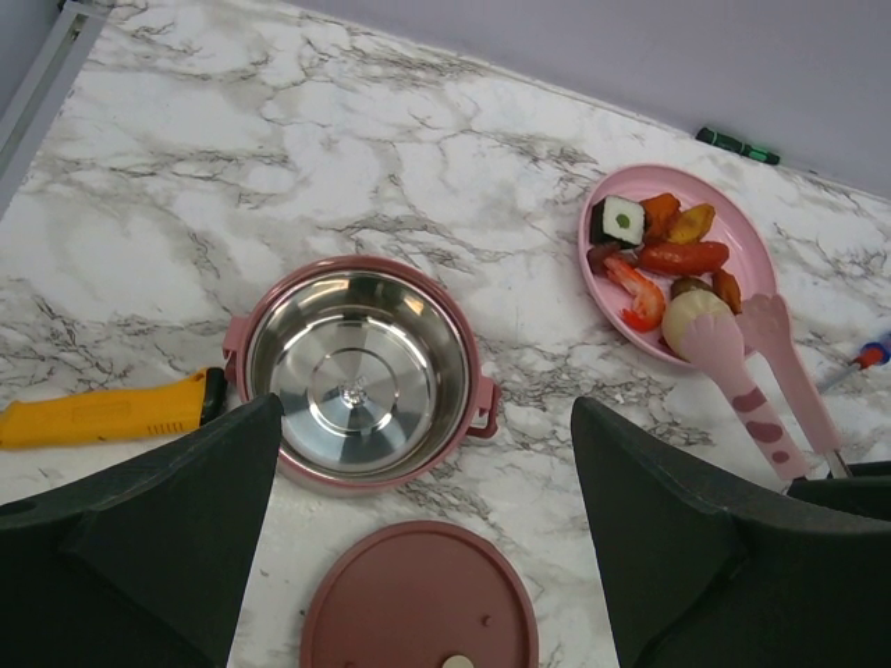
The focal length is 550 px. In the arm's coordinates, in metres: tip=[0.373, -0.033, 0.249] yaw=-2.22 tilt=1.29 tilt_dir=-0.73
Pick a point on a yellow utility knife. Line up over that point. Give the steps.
Yellow utility knife: at (187, 404)
Where the gripper would land: (353, 493)
Offset right in the image ≈ -0.100 m
Offset up in the image ≈ 0.054 m
Image right, in the arm's axes = (cos(yaw), sin(yaw)) = (cos(-2.22), sin(-2.22)) = (-0.605, -0.797)
Image up, in the arm's axes = (-sin(yaw), cos(yaw)) = (0.797, -0.605)
Move = offset right * image right + offset up * image up = -0.100 * (-0.605, -0.797) + 0.054 * (0.797, -0.605) = (0.104, 0.047) m
Goal = tip + move = (0.373, -0.033) + (0.104, 0.047) = (0.477, 0.014) m
Length of the move = sqrt(0.104^2 + 0.047^2) = 0.114 m
Lined up already (within 0.02 m)? 0.114 >= 0.02, so no
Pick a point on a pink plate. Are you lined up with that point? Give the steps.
Pink plate: at (638, 181)
Where the gripper would land: (353, 493)
Offset right in the image ≈ 0.249 m
Offset up in the image ≈ 0.297 m
Image right, in the arm's axes = (cos(yaw), sin(yaw)) = (cos(-2.22), sin(-2.22)) = (-0.605, -0.797)
Image up, in the arm's axes = (-sin(yaw), cos(yaw)) = (0.797, -0.605)
Move = offset right * image right + offset up * image up = 0.249 * (-0.605, -0.797) + 0.297 * (0.797, -0.605) = (0.086, -0.378) m
Goal = tip + move = (0.373, -0.033) + (0.086, -0.378) = (0.459, -0.411) m
Length of the move = sqrt(0.086^2 + (-0.378)^2) = 0.388 m
Lined up (within 0.02 m)? 0.388 >= 0.02, so no
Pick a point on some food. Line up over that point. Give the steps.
Food: at (617, 216)
Where the gripper would land: (353, 493)
Offset right in the image ≈ 0.211 m
Offset up in the image ≈ 0.241 m
Image right, in the arm's axes = (cos(yaw), sin(yaw)) = (cos(-2.22), sin(-2.22)) = (-0.605, -0.797)
Image up, in the arm's axes = (-sin(yaw), cos(yaw)) = (0.797, -0.605)
Move = offset right * image right + offset up * image up = 0.211 * (-0.605, -0.797) + 0.241 * (0.797, -0.605) = (0.064, -0.314) m
Goal = tip + move = (0.373, -0.033) + (0.064, -0.314) = (0.437, -0.347) m
Length of the move = sqrt(0.064^2 + (-0.314)^2) = 0.320 m
Lined up already (within 0.02 m)? 0.320 >= 0.02, so no
